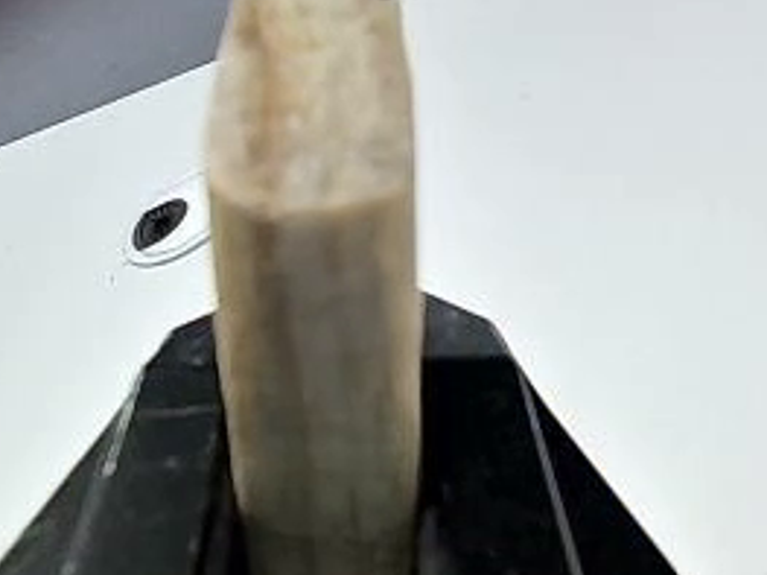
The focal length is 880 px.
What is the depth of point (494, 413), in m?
0.07
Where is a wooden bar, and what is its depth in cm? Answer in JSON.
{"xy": [310, 223], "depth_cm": 5.5}
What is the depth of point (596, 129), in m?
0.26
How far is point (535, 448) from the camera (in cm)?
6.6
